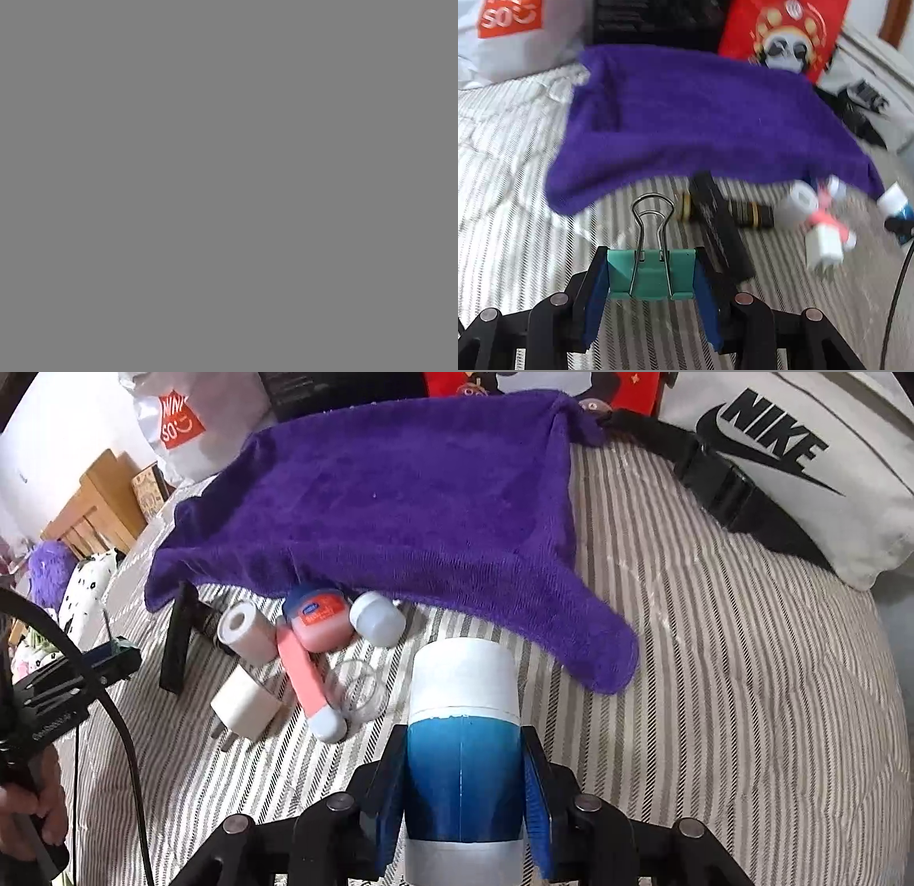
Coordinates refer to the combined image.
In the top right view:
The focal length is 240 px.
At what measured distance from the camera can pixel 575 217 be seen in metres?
0.15

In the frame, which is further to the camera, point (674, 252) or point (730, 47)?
point (730, 47)

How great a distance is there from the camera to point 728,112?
0.28m

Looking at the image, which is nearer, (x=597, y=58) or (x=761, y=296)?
(x=761, y=296)

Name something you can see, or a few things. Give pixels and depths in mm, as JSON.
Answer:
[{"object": "teal binder clip", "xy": [651, 273], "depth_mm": 106}]

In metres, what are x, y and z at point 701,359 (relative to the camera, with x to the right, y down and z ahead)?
(0.013, 0.102, 0.114)

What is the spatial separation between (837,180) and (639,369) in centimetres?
24.3

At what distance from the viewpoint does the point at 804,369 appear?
0.05 metres

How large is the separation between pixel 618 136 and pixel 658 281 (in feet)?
0.34

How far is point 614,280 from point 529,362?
65 millimetres

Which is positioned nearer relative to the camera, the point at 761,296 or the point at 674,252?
the point at 674,252

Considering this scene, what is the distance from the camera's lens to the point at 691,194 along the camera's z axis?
0.17 meters

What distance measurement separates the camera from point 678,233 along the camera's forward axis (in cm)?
16.6

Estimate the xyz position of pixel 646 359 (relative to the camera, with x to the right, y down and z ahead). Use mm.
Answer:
(-18, 98, 108)

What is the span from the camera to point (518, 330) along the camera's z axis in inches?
2.16

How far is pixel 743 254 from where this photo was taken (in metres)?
0.14

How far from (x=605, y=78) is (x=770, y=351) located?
264 mm

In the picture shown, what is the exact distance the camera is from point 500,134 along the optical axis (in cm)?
18.6
